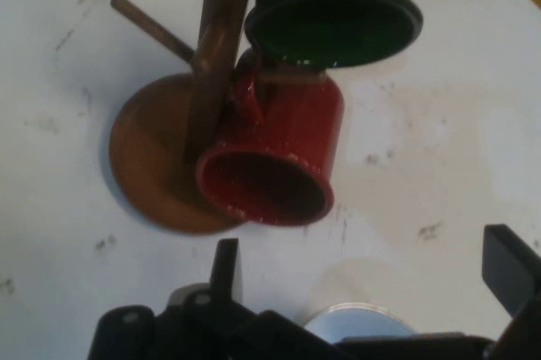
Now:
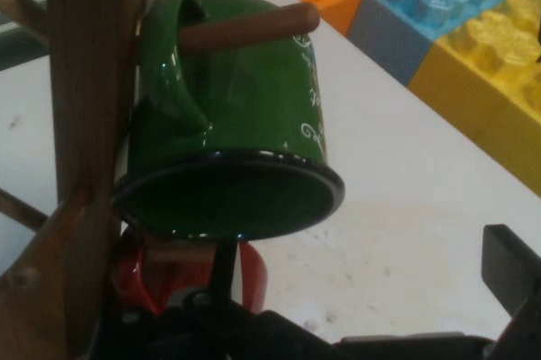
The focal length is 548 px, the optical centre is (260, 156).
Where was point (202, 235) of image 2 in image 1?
[305, 61]
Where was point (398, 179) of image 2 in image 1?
[464, 42]
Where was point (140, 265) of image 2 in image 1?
[253, 84]
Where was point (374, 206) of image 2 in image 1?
[438, 65]
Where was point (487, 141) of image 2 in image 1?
out of view
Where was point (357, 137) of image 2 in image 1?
[429, 1]
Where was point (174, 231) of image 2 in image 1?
[284, 57]
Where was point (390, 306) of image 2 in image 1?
[443, 149]
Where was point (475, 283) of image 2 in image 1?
[522, 135]
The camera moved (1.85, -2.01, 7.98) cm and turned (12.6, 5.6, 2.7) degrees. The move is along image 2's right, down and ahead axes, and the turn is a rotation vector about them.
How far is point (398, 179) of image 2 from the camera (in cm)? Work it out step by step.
Same point in image 1: (464, 42)
Lens distortion: small
Without the rotation = (464, 42) rotated by (-12.6, -5.6, -2.7) degrees = (399, 158)
Shift in y = 158 - 179 = -21 px
Pixels from centre = 158 - 156 = 2 px
Depth = (focal length × move down - pixels from centre × move ahead) / shift = (548 × (-2.01) - 2 × 7.98) / (-21) = (-1101.48 - 15.96) / (-21) = -1117.44 / (-21) = 53.2 cm
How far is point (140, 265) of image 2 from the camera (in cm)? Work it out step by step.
Same point in image 1: (253, 84)
Lens distortion: small
Without the rotation = (253, 84) rotated by (-12.6, -5.6, -2.7) degrees = (199, 207)
Shift in x = 199 - 140 = 59 px
Pixels from centre = 199 - 260 = -61 px
Depth = (focal length × move right - pixels from centre × move ahead) / shift = (548 × 1.85 - (-61) × 7.98) / 59 = (1013.8 - (-486.78)) / 59 = 1500.58 / 59 = 25.4 cm
